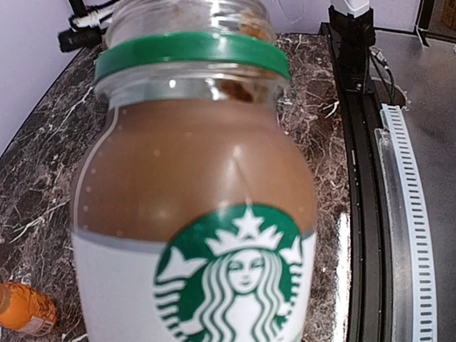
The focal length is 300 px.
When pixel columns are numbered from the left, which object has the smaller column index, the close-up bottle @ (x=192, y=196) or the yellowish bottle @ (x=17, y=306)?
the yellowish bottle
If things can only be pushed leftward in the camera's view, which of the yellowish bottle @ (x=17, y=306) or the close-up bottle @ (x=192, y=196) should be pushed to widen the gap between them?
the yellowish bottle
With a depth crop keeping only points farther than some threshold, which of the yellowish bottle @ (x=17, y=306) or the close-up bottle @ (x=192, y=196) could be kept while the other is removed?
the yellowish bottle
